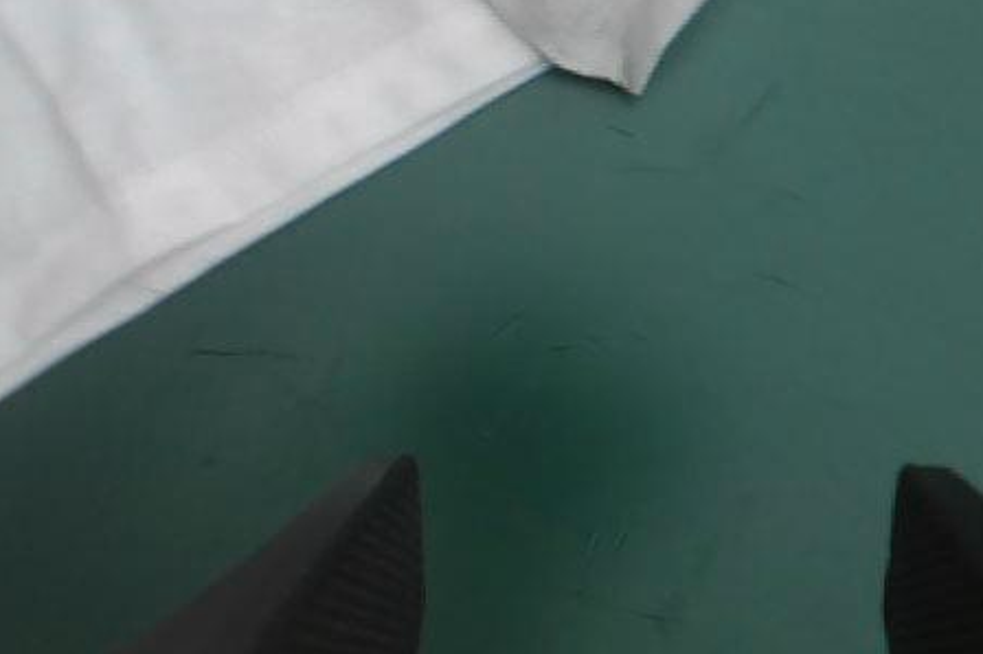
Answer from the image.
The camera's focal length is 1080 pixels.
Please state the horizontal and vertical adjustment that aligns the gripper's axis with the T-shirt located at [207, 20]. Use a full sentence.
The alignment correction needed for the T-shirt located at [207, 20] in the end effector's frame is 106 mm to the left and 33 mm up.
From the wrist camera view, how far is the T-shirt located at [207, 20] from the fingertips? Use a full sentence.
From the end effector fingertips to the T-shirt located at [207, 20] it is 194 mm.
